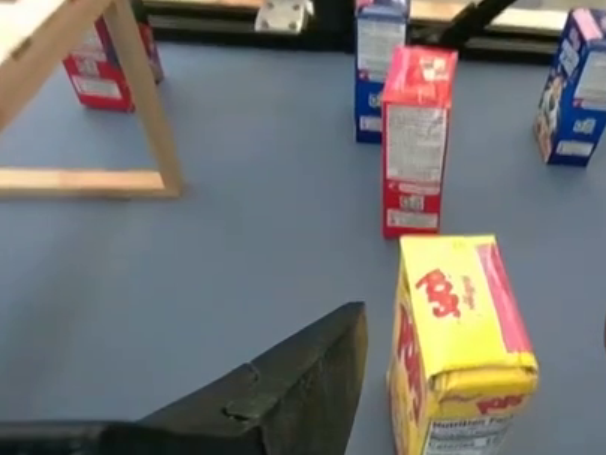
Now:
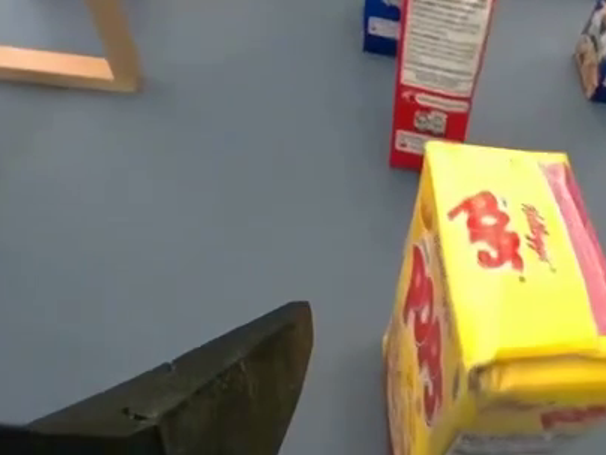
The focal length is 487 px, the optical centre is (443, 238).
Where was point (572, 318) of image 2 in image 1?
[490, 343]
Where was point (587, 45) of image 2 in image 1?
[541, 118]
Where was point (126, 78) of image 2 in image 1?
[173, 185]
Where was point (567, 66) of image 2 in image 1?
[528, 135]
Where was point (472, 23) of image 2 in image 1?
[434, 133]
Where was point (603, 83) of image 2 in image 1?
[556, 150]
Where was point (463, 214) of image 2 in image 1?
[424, 285]
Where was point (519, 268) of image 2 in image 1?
[458, 316]
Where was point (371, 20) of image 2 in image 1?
[362, 118]
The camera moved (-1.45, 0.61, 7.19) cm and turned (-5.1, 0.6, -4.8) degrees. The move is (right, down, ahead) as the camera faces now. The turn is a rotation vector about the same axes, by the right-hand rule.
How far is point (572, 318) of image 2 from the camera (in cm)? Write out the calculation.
In image 1: (490, 343)
Lens distortion: small
Corrected for the turn = (490, 343) rotated by (5.1, -0.6, 4.8) degrees = (477, 302)
Shift in x = 477 - 572 = -95 px
Pixels from centre = 477 - 443 = 34 px
Depth = (focal length * move right - pixels from centre * move ahead) / shift = (487 * (-1.45) - 34 * 7.19) / (-95) = (-706.15 - 244.46) / (-95) = -950.61 / (-95) = 10.0 cm
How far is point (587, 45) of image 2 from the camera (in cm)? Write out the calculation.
In image 1: (541, 118)
Lens distortion: small
Corrected for the turn = (541, 118) rotated by (5.1, -0.6, 4.8) degrees = (550, 80)
Shift in x = 550 - 587 = -37 px
Pixels from centre = 550 - 443 = 107 px
Depth = (focal length * move right - pixels from centre * move ahead) / shift = (487 * (-1.45) - 107 * 7.19) / (-37) = (-706.15 - 769.33) / (-37) = -1475.48 / (-37) = 39.9 cm
